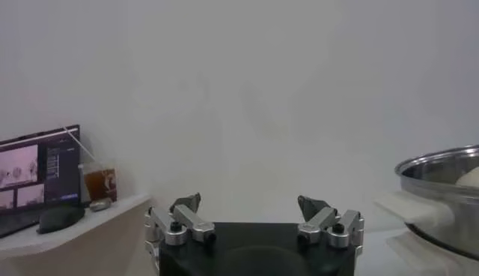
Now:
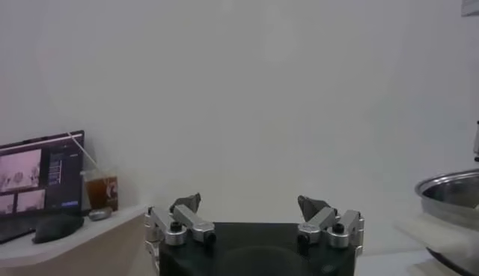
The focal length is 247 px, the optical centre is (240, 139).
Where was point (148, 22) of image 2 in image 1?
[138, 14]
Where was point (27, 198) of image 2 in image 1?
[26, 193]
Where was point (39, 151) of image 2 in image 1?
[35, 146]
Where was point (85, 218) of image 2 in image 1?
[86, 209]
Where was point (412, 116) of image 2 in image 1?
[398, 101]
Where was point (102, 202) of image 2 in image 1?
[101, 194]
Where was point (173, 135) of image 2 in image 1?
[167, 126]
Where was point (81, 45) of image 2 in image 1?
[71, 39]
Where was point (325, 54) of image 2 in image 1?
[314, 42]
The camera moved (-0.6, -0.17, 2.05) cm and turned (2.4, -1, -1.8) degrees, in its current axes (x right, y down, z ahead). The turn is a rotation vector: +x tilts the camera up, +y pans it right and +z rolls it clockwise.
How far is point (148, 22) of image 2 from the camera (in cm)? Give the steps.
In image 1: (138, 14)
Lens distortion: small
With the camera's turn undone = (138, 14) rotated by (-2.4, 1, 1.8) degrees = (149, 25)
Shift in y = 25 − 22 = 3 px, too small to triangulate
Estimated depth ≈ 74.0 cm
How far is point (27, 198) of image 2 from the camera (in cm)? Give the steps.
In image 1: (26, 193)
Lens distortion: small
With the camera's turn undone = (26, 193) rotated by (-2.4, 1, 1.8) degrees = (30, 196)
Shift in x = 30 − 27 = 3 px, too small to triangulate
Estimated depth ≈ 74.2 cm
